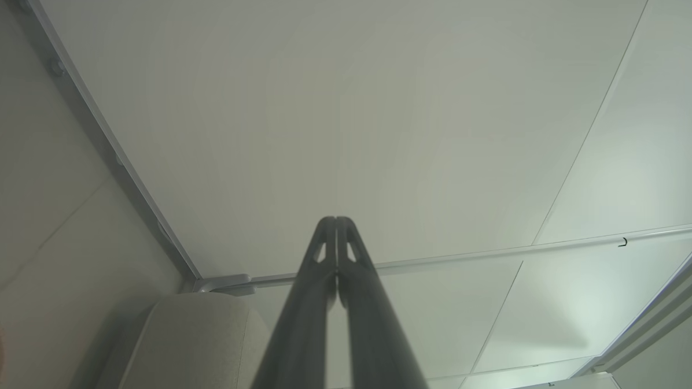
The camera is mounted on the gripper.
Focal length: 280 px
* **point [557, 91] camera depth:** 22.2 in
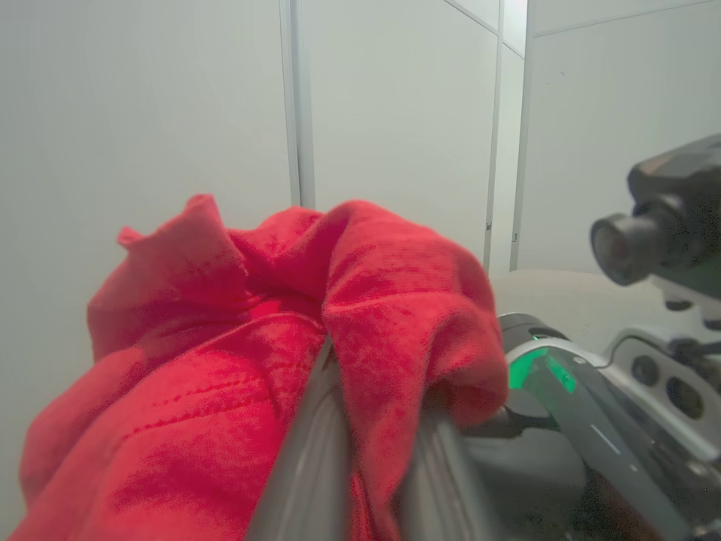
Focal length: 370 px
* **point [61, 51] camera depth:** 17.9 in
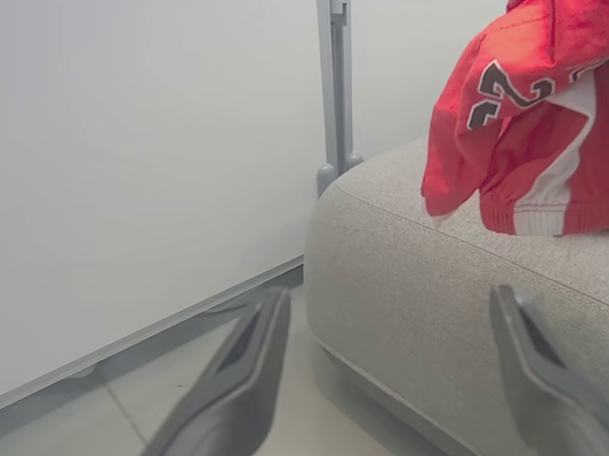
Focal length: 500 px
* **point [349, 108] camera depth:** 34.1 in
